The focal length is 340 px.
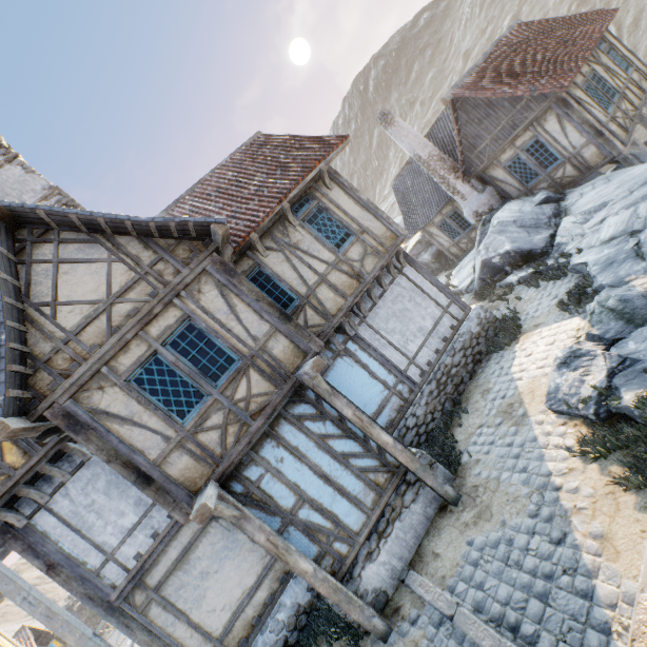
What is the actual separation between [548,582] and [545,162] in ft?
46.7

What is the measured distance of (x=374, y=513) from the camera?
6692 millimetres

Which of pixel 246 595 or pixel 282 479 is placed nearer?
pixel 282 479

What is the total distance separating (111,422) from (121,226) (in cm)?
359

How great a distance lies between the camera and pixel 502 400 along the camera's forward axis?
7.76 m

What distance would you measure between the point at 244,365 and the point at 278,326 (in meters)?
1.03

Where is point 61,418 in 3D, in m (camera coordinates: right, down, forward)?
(-4.43, 1.62, 5.66)

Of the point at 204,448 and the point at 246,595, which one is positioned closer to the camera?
the point at 204,448

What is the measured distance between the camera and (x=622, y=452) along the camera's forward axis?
15.7 feet

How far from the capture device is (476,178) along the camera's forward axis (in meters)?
15.2

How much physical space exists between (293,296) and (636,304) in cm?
669

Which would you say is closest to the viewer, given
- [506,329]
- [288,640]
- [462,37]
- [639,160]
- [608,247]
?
[288,640]

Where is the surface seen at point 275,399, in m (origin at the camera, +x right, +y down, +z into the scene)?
(-0.93, 1.49, 6.55)

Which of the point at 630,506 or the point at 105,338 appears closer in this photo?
the point at 630,506

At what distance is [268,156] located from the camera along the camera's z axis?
1036cm

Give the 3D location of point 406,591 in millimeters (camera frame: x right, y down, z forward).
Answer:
(1531, 4961, 6195)

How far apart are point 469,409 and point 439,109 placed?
82184mm

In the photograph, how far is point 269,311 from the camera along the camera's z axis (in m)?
6.98

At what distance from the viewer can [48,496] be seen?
277 inches

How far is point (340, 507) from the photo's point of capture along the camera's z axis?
661 centimetres

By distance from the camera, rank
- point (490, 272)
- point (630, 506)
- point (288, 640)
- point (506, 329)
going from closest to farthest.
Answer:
point (630, 506)
point (288, 640)
point (506, 329)
point (490, 272)

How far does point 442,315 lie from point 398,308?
138cm

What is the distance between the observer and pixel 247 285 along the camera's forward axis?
6999 mm
